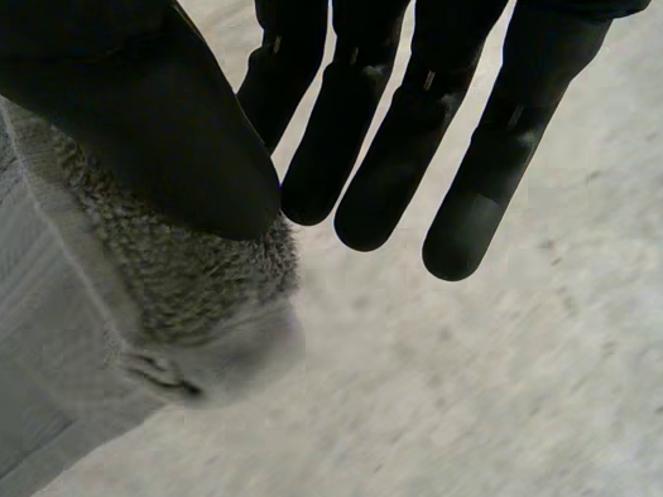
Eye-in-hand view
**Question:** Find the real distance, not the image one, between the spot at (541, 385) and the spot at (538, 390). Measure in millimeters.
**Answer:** 7 millimeters.

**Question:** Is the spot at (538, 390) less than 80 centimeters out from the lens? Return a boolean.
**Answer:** True

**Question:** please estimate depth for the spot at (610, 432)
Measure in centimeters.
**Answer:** 60.9 centimeters.

